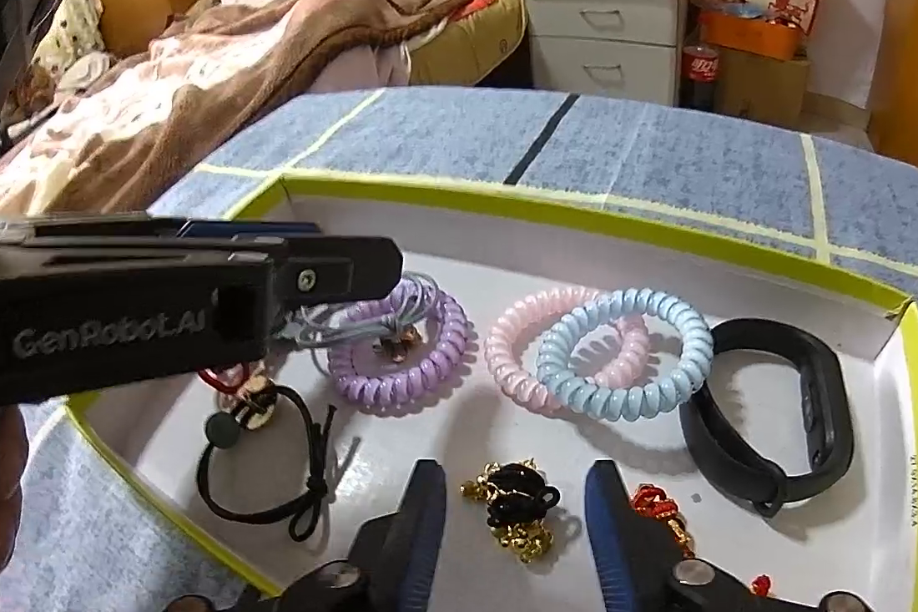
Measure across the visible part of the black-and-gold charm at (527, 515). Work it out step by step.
Physical span: about 2.8 cm
Endpoints: (489, 466), (551, 546)
Span in pixels = sqrt((551 - 489)^2 + (546 - 466)^2) = 101 px
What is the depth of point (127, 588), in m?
0.13
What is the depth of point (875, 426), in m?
0.14
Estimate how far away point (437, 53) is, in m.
0.92
